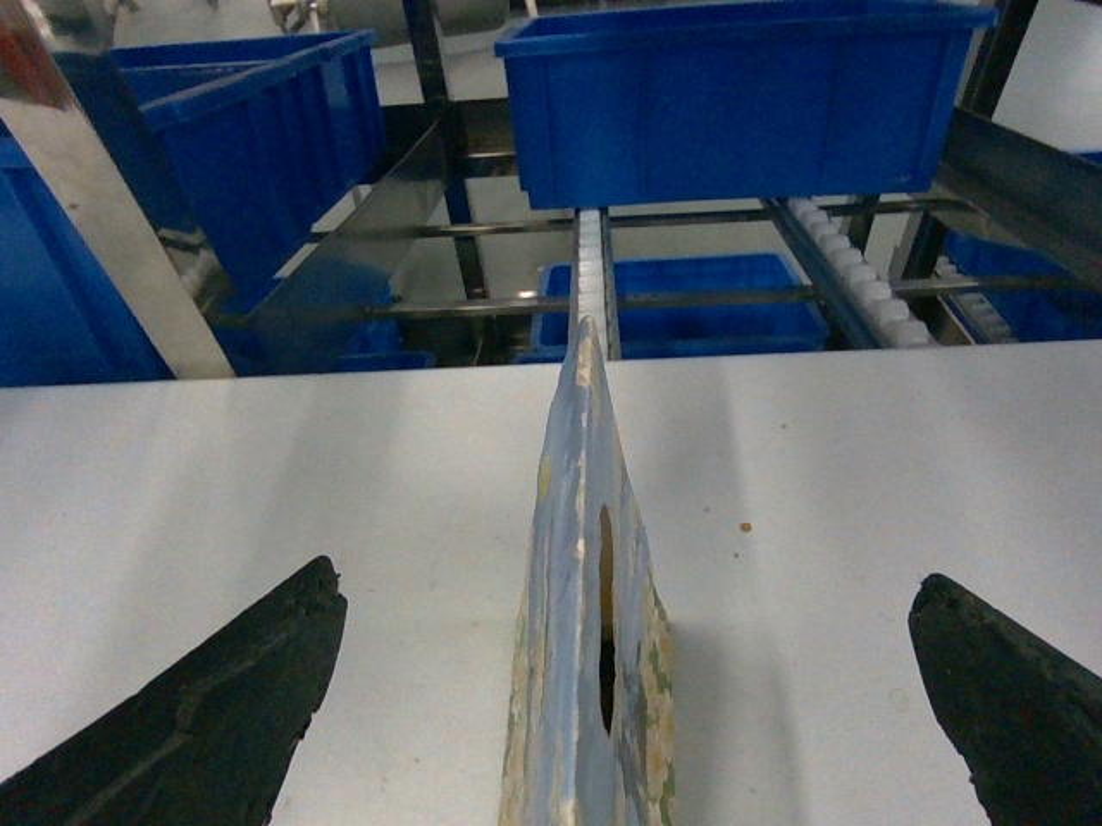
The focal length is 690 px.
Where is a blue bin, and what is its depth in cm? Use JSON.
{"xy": [798, 121], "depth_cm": 67.8}
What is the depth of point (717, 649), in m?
0.256
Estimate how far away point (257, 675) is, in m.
0.077
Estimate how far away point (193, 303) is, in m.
0.356
